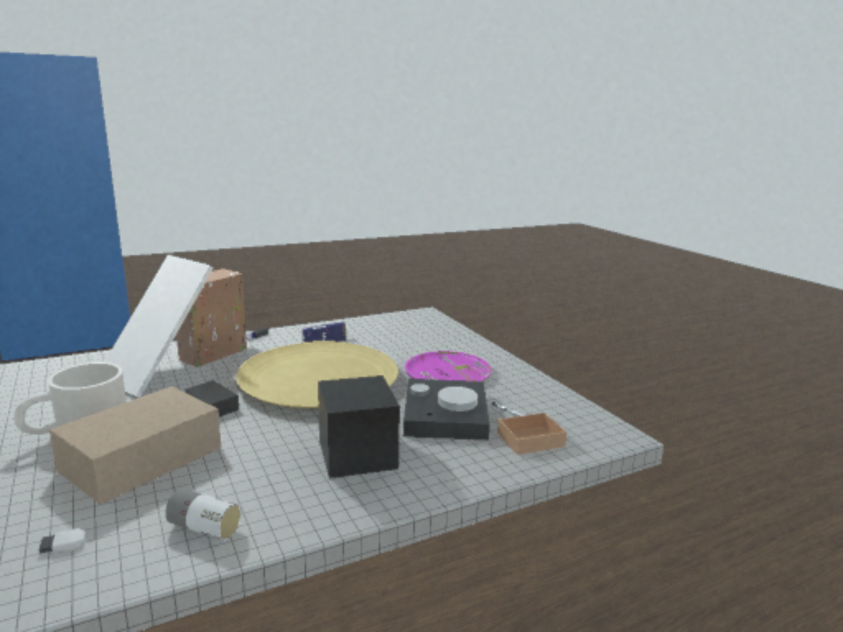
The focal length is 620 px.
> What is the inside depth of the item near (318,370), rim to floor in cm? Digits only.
1.4
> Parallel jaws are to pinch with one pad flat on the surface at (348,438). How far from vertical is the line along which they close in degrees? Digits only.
90
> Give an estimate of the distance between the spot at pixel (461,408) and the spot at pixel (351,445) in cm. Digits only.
17.1
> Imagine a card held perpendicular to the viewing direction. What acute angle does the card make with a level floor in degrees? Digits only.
71
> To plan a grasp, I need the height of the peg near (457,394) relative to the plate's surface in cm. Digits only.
1.0
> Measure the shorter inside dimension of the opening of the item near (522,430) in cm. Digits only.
5.0
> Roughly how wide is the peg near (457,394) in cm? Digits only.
5.1
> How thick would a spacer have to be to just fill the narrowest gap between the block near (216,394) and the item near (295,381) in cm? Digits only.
1.6
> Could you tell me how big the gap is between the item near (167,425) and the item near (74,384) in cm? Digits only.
2.8
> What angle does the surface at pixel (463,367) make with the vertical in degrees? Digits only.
88
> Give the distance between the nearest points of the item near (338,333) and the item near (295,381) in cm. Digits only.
2.2
